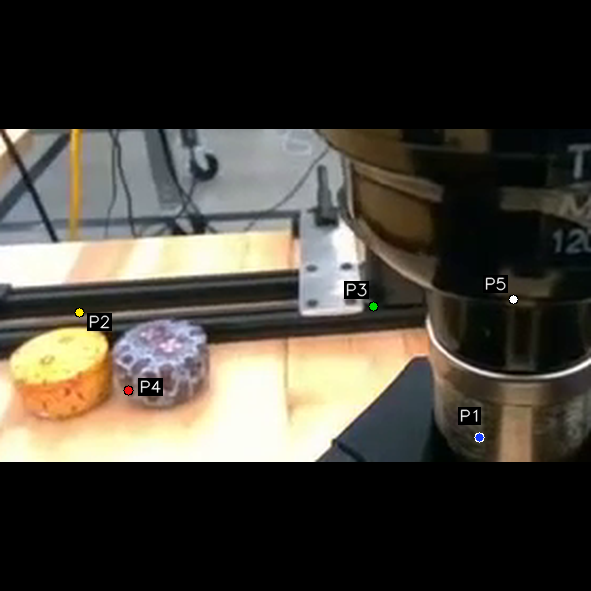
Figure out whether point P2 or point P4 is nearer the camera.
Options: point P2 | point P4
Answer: point P4
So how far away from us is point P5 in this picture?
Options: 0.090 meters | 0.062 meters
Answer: 0.062 meters
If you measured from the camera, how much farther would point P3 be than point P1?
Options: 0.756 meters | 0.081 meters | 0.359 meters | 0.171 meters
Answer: 0.359 meters
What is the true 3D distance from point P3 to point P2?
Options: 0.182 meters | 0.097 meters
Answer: 0.182 meters
